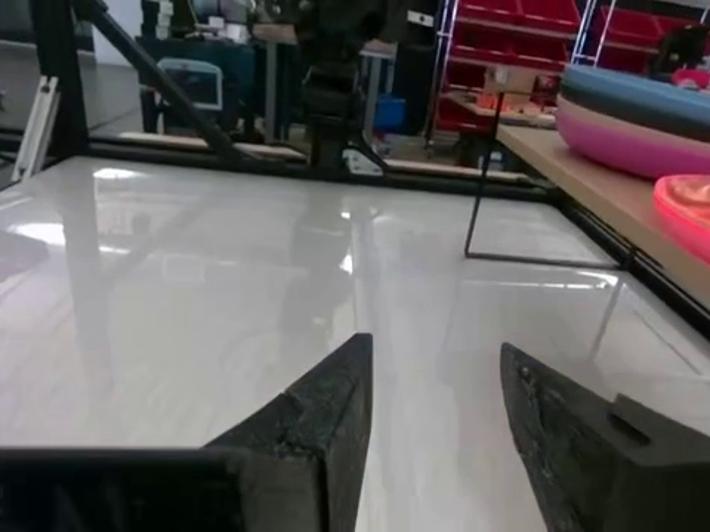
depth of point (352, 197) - 661 mm.
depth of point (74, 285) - 394 mm.
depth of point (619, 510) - 58 mm.
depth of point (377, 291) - 437 mm.
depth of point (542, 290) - 471 mm.
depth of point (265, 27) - 2401 mm.
